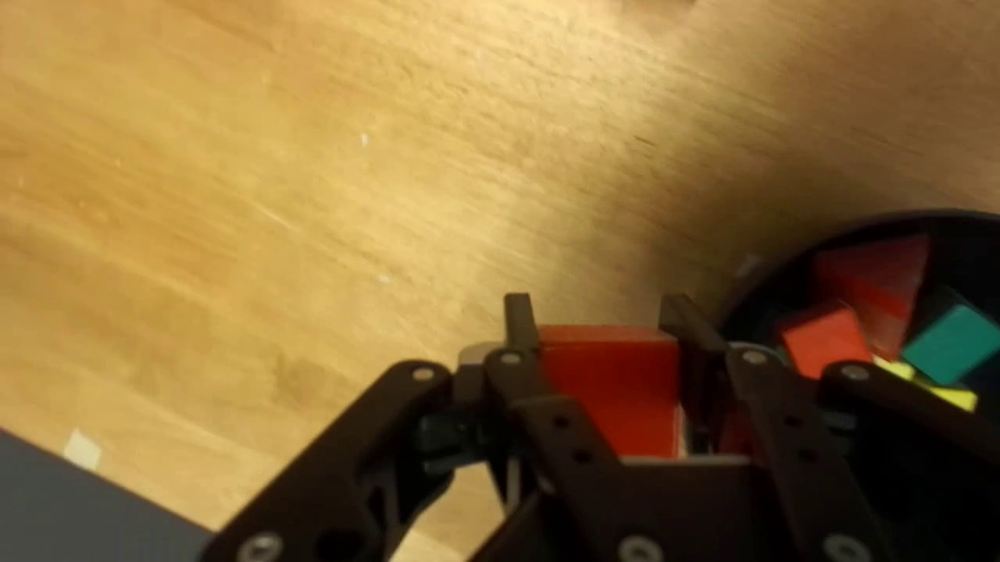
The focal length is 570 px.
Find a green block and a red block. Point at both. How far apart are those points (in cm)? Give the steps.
Green block: at (956, 344), depth ≈ 24.8 cm
Red block: at (869, 274), depth ≈ 24.4 cm
Difference in the image plane ≈ 5.0 cm
Depth difference = 24.8 − 24.4 = 0.4 cm
Distance = √(difference in the image plane² + depth difference²) = √(5.0² + 0.4²) = 5.0 cm
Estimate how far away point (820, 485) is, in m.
0.080
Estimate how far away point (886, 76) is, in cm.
26.0
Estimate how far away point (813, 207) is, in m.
0.278
